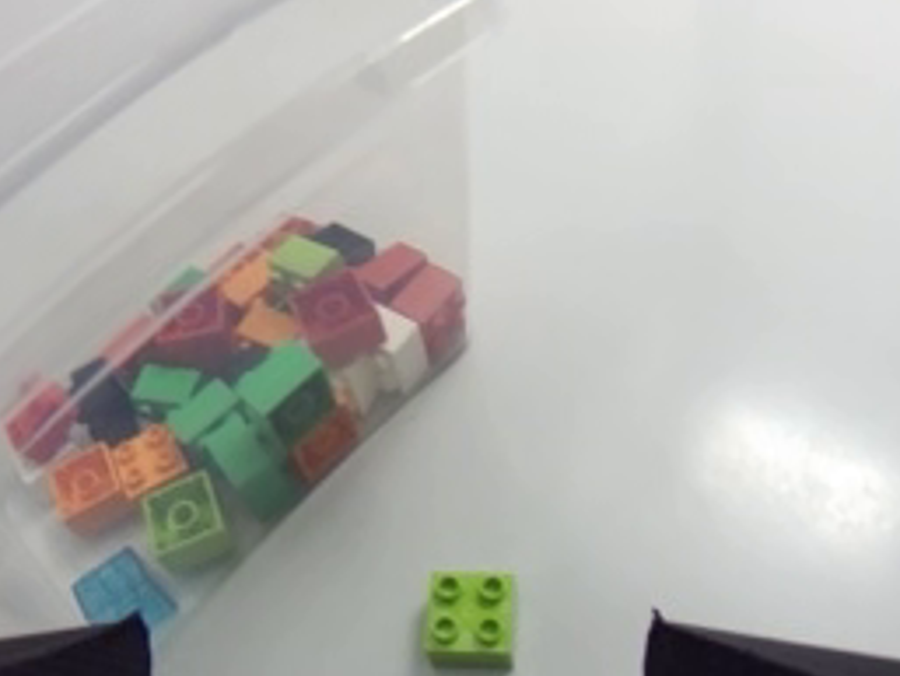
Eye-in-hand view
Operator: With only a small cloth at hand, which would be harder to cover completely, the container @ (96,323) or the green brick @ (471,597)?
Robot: the container
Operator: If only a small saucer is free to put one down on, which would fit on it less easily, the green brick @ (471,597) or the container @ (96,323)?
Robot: the container
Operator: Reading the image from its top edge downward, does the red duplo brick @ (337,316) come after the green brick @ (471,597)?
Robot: no
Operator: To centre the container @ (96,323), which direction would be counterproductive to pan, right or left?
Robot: right
